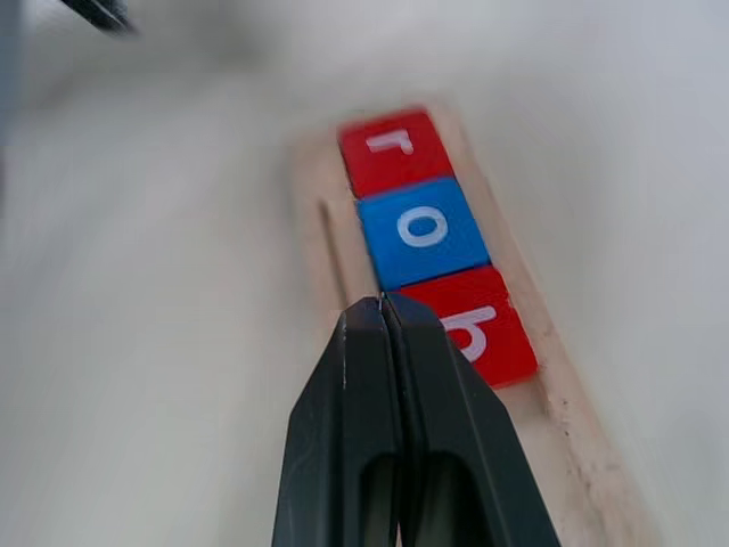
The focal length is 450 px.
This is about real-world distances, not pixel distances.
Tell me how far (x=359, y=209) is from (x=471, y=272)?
0.041 meters

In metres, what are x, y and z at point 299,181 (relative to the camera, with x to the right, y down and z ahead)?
(-0.021, -0.032, 0.158)

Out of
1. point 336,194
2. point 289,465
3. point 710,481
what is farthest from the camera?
point 336,194

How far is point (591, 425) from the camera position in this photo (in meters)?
0.112

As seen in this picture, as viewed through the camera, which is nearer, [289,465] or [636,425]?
[289,465]

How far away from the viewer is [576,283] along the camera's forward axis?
0.425 feet

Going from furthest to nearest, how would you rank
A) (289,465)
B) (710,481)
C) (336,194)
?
(336,194) > (710,481) > (289,465)

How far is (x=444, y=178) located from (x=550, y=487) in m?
0.088

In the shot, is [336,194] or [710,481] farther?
[336,194]

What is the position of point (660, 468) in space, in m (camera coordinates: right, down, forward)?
(0.073, 0.047, 0.107)

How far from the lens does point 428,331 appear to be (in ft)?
0.242

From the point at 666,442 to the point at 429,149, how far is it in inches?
4.03

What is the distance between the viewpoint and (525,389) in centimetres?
11.8

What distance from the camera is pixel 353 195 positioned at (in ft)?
0.468

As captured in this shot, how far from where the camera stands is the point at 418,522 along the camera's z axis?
6.2cm

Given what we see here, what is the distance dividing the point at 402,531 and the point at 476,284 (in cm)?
6.4

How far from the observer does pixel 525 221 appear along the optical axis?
0.467 feet

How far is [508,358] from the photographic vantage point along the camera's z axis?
106 millimetres

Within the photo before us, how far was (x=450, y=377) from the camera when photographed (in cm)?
6.6

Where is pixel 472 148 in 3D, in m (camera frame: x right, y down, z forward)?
(0.039, -0.043, 0.153)

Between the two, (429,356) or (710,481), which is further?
(710,481)

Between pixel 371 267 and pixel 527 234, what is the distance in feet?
0.169
